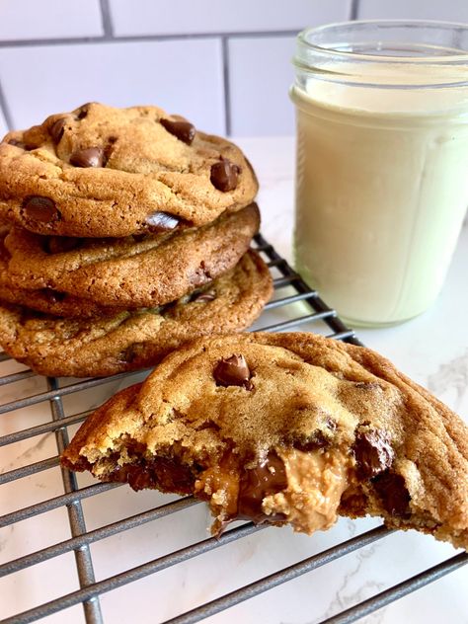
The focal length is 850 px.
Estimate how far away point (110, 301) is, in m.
0.246
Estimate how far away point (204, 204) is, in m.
0.249
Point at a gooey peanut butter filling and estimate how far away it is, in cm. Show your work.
Location: (279, 488)
Edge pixels: (196, 494), (351, 482)
Size in pixels = √((351 − 196)² + (494 − 482)²) = 155 px
Physical size ≈ 3.8 cm
Depth = focal length × physical size ÷ size in pixels = 850 × 3.8 ÷ 155 = 20.8 cm
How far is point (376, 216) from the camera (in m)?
0.272
